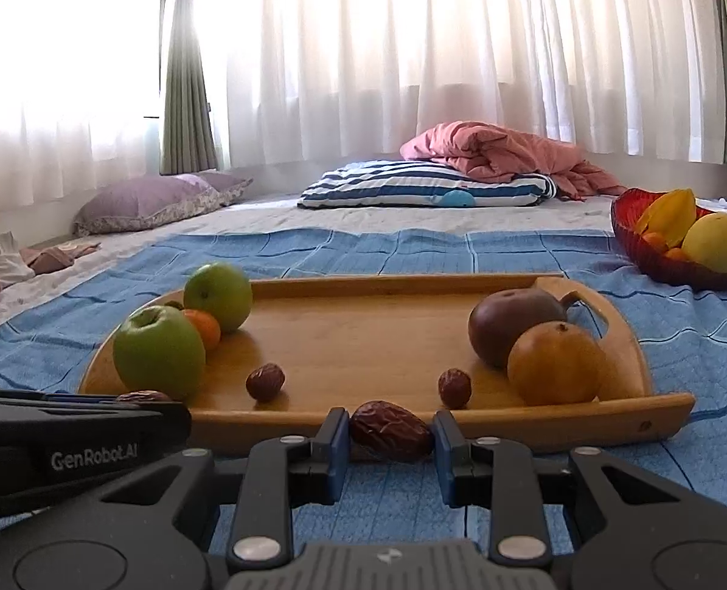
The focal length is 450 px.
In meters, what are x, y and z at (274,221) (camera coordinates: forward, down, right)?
(1.082, -0.179, -0.216)

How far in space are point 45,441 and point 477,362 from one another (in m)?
0.264

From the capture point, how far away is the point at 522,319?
263 millimetres

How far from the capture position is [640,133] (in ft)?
4.754

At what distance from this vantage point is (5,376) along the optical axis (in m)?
0.305

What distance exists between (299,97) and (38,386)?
5.407 feet

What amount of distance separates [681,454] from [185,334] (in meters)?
0.283

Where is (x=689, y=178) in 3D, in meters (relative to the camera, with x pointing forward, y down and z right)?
(1.452, -0.487, 1.309)

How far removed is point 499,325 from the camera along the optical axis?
0.887 ft

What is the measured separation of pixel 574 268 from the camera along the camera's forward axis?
510mm

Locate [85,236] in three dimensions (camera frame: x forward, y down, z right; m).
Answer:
(1.315, -0.203, -0.937)

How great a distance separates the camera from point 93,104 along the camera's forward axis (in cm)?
127.7

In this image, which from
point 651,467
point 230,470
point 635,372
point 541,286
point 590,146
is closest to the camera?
point 230,470

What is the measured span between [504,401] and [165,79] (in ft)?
5.937

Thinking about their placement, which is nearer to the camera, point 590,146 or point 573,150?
point 573,150

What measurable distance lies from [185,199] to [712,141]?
6.672ft

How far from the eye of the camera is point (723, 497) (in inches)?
5.52

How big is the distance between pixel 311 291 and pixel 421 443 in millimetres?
327

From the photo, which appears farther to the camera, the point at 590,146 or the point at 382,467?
the point at 590,146

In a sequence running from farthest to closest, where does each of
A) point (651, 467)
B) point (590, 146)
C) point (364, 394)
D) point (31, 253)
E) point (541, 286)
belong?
point (590, 146) → point (31, 253) → point (541, 286) → point (364, 394) → point (651, 467)

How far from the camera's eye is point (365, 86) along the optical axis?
5.433 feet

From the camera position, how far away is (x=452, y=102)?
5.283ft
